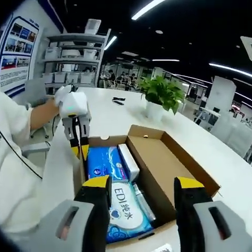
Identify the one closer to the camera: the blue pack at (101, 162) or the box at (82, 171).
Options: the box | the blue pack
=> the box
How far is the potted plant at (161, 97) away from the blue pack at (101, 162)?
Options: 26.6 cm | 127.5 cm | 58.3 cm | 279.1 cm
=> 58.3 cm
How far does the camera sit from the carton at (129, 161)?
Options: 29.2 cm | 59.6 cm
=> 29.2 cm
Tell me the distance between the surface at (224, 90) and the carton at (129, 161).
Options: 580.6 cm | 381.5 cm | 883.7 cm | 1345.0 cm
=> 580.6 cm
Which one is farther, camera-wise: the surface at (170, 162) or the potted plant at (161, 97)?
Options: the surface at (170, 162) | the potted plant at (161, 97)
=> the potted plant at (161, 97)
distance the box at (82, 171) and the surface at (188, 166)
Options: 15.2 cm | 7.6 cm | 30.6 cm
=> 30.6 cm
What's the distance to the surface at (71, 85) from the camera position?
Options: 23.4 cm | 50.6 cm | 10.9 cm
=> 23.4 cm
